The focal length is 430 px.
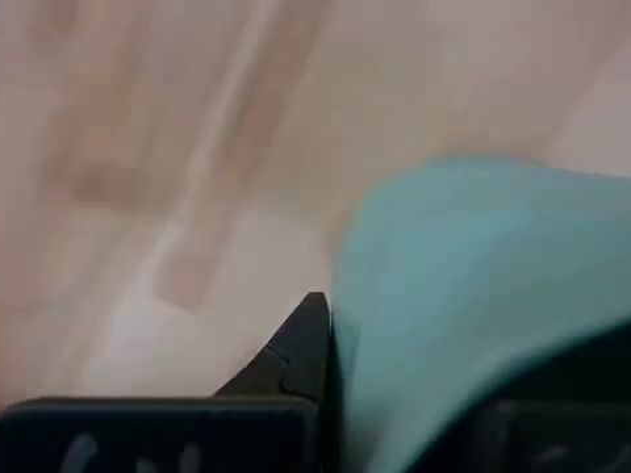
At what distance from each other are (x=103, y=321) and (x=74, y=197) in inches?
1.87

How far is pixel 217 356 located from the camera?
161 mm

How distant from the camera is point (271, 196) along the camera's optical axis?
13.5cm

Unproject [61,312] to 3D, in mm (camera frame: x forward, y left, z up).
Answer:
(148, 91, -27)

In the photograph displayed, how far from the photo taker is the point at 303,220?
14.0 centimetres

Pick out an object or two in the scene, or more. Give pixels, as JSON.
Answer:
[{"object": "green mug", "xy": [497, 289]}]

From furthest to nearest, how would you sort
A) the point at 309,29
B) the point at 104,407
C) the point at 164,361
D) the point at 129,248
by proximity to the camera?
the point at 164,361 → the point at 129,248 → the point at 309,29 → the point at 104,407

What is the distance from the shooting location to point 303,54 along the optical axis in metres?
0.118

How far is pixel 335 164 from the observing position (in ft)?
0.435

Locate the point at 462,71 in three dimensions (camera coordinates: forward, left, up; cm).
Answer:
(12.3, -4.2, 4.7)

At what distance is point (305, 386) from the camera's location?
62 mm

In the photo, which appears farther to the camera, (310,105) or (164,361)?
(164,361)

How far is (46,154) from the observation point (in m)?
0.124

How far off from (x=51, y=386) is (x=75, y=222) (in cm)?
7.4

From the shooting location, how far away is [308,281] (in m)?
0.150

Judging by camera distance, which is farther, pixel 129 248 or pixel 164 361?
pixel 164 361

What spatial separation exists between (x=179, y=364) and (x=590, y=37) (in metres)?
0.172
